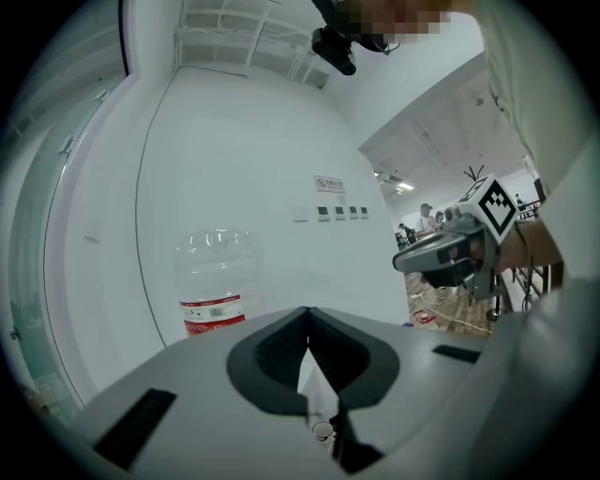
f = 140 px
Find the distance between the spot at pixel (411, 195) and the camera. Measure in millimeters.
~4916 mm
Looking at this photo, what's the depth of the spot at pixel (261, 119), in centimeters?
~79.3 cm
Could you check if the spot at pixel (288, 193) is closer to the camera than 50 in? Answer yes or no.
Yes
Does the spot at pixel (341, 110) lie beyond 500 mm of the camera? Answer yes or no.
Yes
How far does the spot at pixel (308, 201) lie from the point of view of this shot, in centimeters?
~80.9 cm
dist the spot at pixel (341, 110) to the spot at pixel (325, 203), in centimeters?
~146.5 cm
